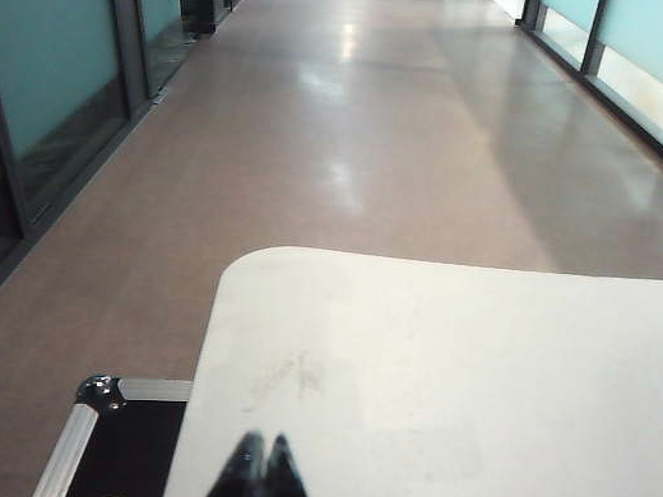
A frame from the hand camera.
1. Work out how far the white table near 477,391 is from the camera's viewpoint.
0.302 metres
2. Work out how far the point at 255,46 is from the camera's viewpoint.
3.286 metres
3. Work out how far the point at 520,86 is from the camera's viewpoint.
2.975 metres
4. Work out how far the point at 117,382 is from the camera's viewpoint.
0.572 metres
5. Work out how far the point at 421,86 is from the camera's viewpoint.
2.886 metres
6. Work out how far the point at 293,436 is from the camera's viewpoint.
0.271 metres
